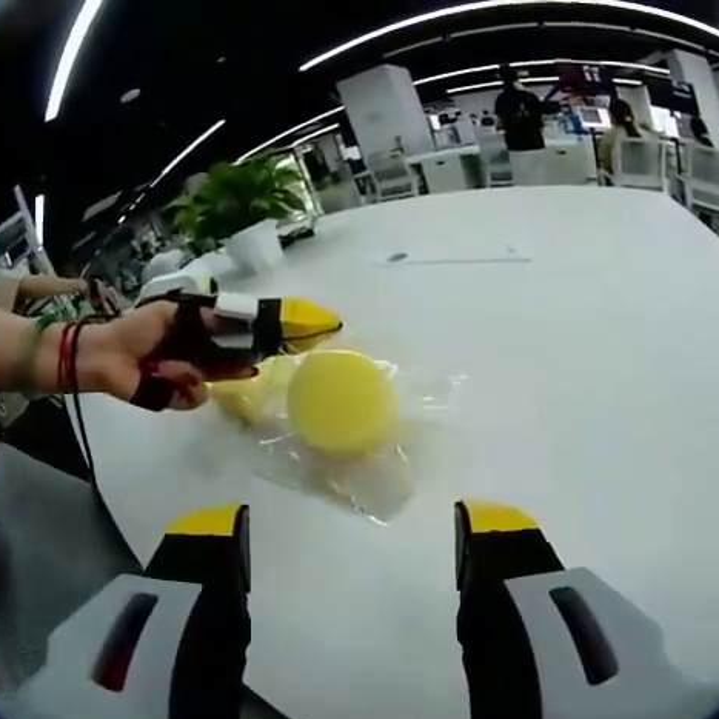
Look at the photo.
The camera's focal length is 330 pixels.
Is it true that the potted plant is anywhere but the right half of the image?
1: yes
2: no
1
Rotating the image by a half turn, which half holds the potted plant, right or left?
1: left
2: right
2
